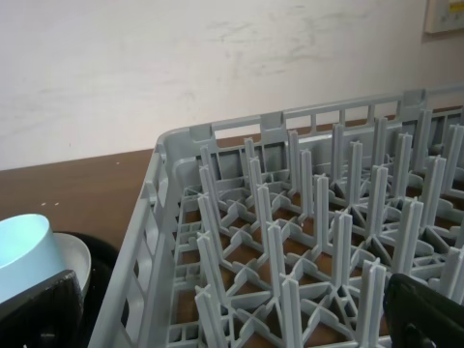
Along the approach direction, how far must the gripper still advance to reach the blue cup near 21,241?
173 millimetres
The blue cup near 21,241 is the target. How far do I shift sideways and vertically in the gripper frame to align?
201 millimetres to the left and 114 millimetres down
